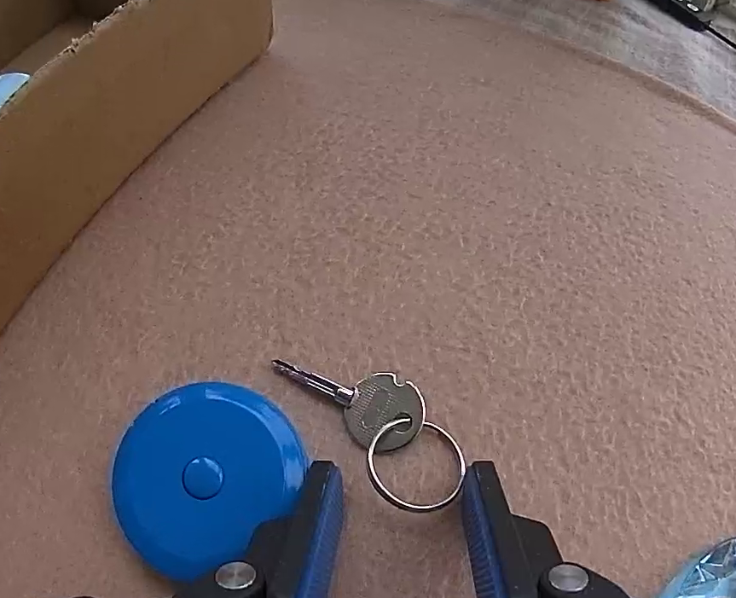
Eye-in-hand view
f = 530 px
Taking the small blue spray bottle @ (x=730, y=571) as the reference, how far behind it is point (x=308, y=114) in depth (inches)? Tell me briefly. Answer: Around 4.1 inches, I think.
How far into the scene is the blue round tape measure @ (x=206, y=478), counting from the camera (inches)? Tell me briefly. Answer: Maybe 4.2 inches.
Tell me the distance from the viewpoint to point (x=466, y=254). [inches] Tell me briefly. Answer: Somewhere near 6.4 inches.
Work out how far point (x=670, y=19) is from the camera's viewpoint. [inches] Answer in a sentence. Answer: It's about 10.8 inches away.
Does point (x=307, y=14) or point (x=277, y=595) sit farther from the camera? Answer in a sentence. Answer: Point (x=307, y=14) is more distant.
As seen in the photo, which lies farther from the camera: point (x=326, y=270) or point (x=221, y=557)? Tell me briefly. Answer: Looks like point (x=326, y=270).
